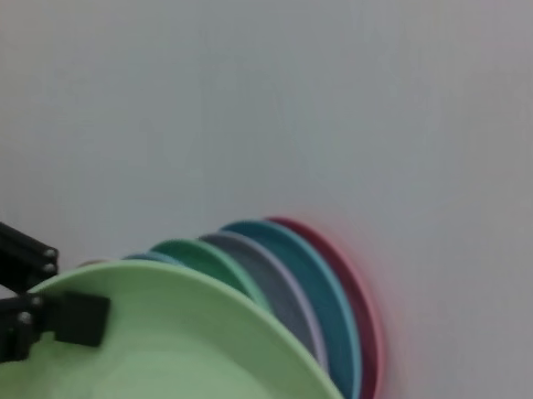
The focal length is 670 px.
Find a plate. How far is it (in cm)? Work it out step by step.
Pixel: (320, 282)
Edges: (256, 221), (361, 366)
Size in the image = √((361 - 256)² + (366 - 221)²) = 179 px
True size ≈ 13.1 cm
Depth = focal length × true size / size in the image = 670 × 13.1 / 179 = 49.0 cm
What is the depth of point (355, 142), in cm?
49.5
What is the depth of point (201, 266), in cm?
48.1
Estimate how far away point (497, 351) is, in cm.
44.3
